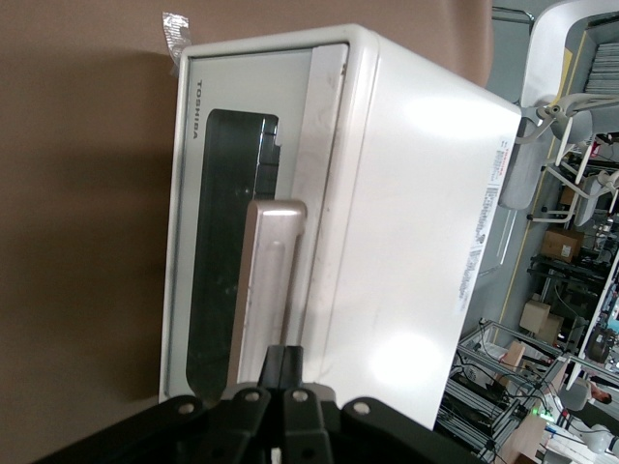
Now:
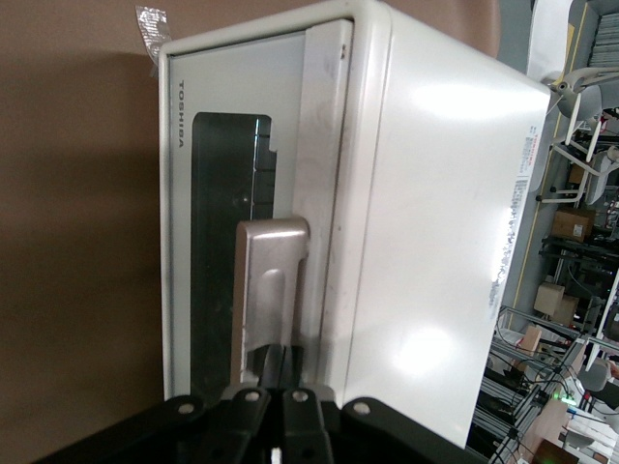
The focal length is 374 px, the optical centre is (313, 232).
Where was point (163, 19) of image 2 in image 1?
[186, 25]
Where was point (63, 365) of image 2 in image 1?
[72, 329]
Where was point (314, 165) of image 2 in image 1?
[311, 158]
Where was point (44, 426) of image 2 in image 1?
[51, 384]
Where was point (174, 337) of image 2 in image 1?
[174, 311]
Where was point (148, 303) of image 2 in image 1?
[152, 279]
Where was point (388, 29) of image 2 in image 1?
[376, 53]
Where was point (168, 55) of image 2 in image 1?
[189, 57]
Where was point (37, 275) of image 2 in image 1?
[57, 244]
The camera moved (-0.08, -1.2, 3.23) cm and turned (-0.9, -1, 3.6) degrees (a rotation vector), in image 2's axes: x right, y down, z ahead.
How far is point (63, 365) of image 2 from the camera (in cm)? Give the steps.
Same point in image 1: (72, 329)
Lens distortion: small
Without the rotation = (72, 329) rotated by (0.9, 1, -3.6) degrees = (88, 336)
Disparity in y = 336 - 365 = -29 px
Pixels from centre = 336 - 232 = 104 px
Depth = (focal length * move down - pixels from centre * move ahead) / disparity = (374 * (-1.2) - 104 * 3.23) / (-29) = (-448.8 - 335.92) / (-29) = -784.72 / (-29) = 27.1 cm
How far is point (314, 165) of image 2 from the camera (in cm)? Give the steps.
Same point in image 1: (311, 158)
Lens distortion: small
Without the rotation = (311, 158) rotated by (0.9, 1, -3.6) degrees = (313, 152)
Disparity in y = 152 - 165 = -13 px
Pixels from centre = 152 - 232 = -80 px
Depth = (focal length * move down - pixels from centre * move ahead) / disparity = (374 * (-1.2) - (-80) * 3.23) / (-13) = (-448.8 - (-258.4)) / (-13) = -190.4 / (-13) = 14.6 cm
